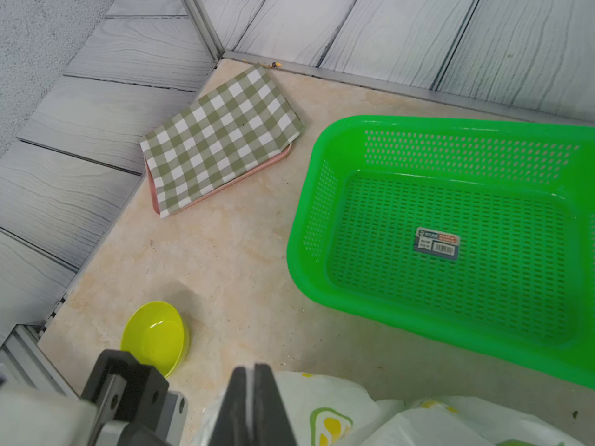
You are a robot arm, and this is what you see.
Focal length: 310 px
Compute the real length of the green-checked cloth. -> 308 millimeters
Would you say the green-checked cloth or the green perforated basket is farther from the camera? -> the green-checked cloth
